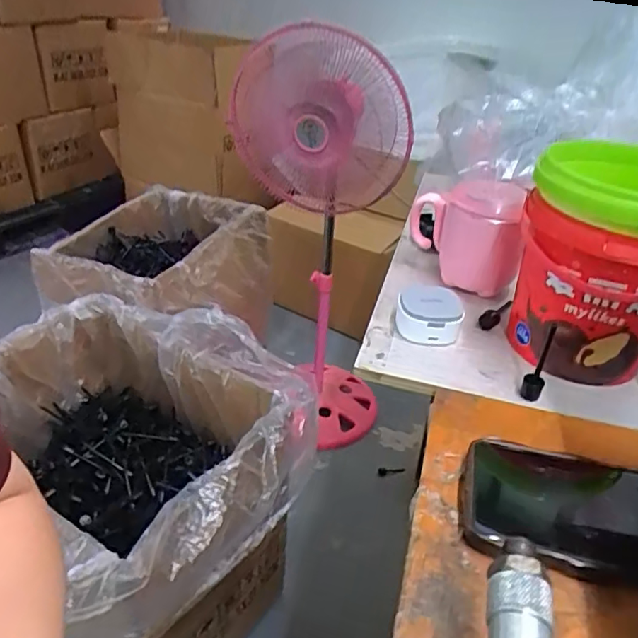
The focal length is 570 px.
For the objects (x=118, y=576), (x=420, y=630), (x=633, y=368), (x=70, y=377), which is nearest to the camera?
(x=420, y=630)

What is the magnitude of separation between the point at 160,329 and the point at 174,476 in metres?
0.225

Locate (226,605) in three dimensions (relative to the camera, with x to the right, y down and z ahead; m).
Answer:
(-0.133, 0.411, 0.813)

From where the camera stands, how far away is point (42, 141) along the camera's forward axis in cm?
220.1

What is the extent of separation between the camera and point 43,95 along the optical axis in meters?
2.077

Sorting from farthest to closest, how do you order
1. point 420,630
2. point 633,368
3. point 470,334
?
point 470,334 → point 633,368 → point 420,630

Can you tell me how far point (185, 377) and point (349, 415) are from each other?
613 millimetres

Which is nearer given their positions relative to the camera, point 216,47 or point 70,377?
point 70,377

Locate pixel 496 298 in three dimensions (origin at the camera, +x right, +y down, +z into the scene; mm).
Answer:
(170, -19, 540)

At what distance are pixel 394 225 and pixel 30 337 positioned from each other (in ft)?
3.582

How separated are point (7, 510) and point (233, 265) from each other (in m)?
0.991

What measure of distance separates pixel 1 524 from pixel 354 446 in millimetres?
1126

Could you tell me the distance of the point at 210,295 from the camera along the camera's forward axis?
1.131 metres

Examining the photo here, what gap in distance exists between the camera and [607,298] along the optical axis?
1.282ft

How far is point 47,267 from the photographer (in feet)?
3.712

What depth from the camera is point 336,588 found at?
100.5cm

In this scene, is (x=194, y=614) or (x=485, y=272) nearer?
(x=485, y=272)

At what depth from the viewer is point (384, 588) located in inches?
39.28

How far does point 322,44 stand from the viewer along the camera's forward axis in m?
0.979

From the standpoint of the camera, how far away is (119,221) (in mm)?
1341

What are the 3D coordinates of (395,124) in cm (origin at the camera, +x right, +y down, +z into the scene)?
(13.3, -33.9, 98.7)

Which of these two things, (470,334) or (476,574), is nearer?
(476,574)

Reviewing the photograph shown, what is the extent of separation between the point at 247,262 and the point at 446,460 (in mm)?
994
